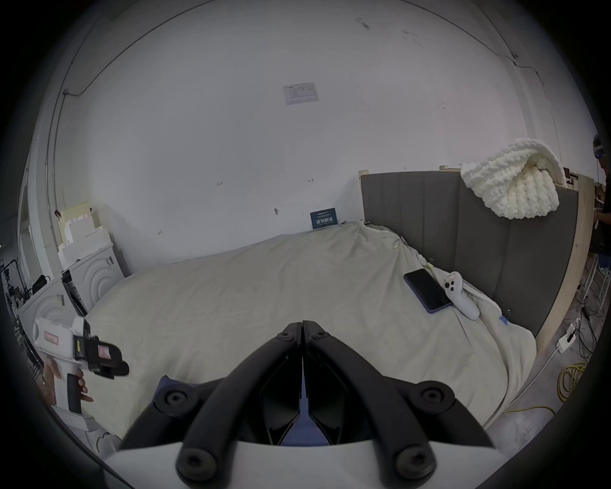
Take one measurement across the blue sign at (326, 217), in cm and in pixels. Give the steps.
Actual size ≈ 17.4 cm
Endpoints: (311, 221), (336, 215)
Size in pixels = √((336 - 311)² + (221 - 215)²) = 26 px
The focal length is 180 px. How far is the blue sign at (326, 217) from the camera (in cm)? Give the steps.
Distance = focal length · actual size / size in pixels = 180 · 17.4 / 26 = 120.5 cm
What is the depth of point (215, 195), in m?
1.115
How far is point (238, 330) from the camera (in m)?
0.437
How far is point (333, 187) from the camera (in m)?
1.175
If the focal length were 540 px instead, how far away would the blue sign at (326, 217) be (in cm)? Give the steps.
Distance = focal length · actual size / size in pixels = 540 · 17.4 / 26 = 361.4 cm
